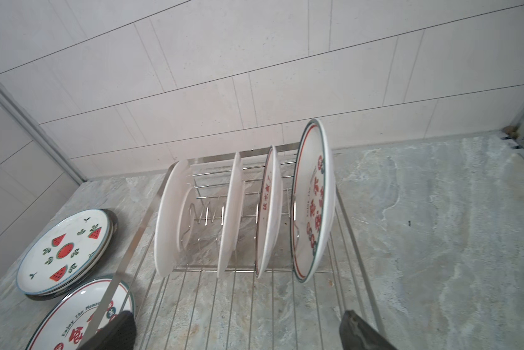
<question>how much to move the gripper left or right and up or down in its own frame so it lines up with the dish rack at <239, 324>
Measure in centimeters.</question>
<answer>Right by 1.5 cm, down by 20.8 cm.</answer>
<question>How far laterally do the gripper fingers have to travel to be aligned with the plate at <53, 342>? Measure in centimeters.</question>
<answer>Left by 30.6 cm.</answer>
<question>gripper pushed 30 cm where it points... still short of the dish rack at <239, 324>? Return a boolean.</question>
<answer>False</answer>
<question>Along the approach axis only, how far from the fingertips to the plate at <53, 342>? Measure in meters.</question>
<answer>Approx. 0.166 m.</answer>
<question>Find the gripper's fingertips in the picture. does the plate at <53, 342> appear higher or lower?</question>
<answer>Lower.</answer>
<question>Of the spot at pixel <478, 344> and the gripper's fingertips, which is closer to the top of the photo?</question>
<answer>The gripper's fingertips.</answer>
